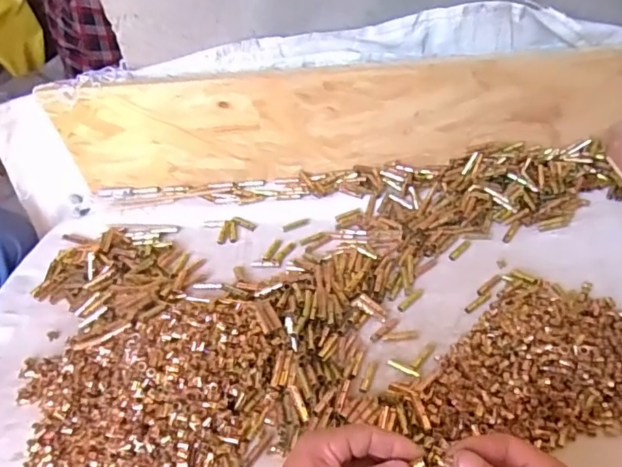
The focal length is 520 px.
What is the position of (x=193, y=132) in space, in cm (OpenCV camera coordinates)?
(-17.3, -14.9, 77.9)

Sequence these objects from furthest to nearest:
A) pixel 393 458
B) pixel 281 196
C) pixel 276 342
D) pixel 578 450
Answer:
pixel 281 196, pixel 276 342, pixel 578 450, pixel 393 458

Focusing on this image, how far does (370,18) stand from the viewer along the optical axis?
69.0cm

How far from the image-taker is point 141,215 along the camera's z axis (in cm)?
83.4

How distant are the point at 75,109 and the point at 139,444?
48.5 centimetres

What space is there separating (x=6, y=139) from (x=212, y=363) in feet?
1.777

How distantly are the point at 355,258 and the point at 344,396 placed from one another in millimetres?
203

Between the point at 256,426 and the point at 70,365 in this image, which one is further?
the point at 70,365

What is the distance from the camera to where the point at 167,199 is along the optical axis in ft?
2.783

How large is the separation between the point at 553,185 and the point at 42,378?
71.8cm

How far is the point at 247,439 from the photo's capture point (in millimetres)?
532

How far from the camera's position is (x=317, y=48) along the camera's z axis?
72.4 centimetres

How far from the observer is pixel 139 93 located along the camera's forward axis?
74.7cm

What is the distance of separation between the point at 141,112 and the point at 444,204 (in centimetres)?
45.9

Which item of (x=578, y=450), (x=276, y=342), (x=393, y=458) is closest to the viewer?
(x=393, y=458)

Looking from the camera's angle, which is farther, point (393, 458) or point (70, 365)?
point (70, 365)

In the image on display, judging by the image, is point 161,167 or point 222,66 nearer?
point 222,66

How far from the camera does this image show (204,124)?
77.2cm

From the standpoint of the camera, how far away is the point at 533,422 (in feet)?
1.615

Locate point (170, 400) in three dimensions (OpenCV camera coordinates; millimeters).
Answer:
(-144, 172, 543)

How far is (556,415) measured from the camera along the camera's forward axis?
49.6cm

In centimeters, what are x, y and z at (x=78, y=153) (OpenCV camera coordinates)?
(-35.6, -12.4, 82.0)

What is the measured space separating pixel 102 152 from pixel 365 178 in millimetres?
407
